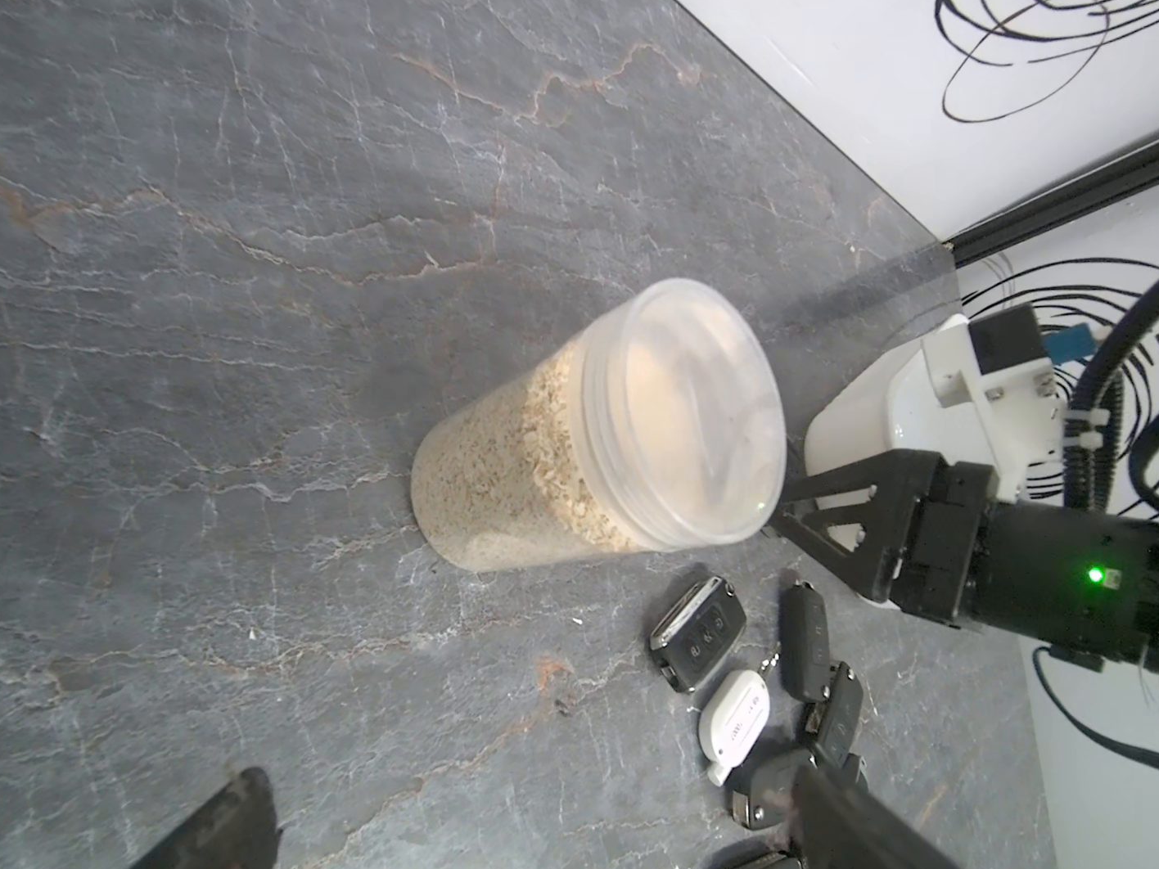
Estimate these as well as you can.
Question: If the robot collected items in top-down order as shown in the photo, which of the black car key @ column 701, row 625 or the frosted cup @ column 624, row 451 would be collected earlier?
Answer: The frosted cup

Question: In a camera coordinate system whose z axis points into the scene, would the black car key @ column 701, row 625 sit at a higher z than the frosted cup @ column 624, row 451?
Answer: Yes

